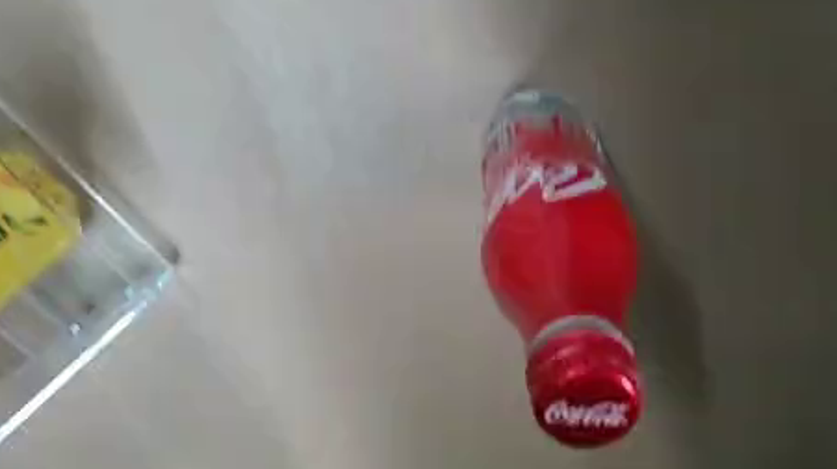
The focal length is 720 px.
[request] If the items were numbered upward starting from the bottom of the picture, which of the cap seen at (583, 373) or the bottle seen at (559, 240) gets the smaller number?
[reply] the cap
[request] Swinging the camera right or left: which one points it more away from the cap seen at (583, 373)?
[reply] left
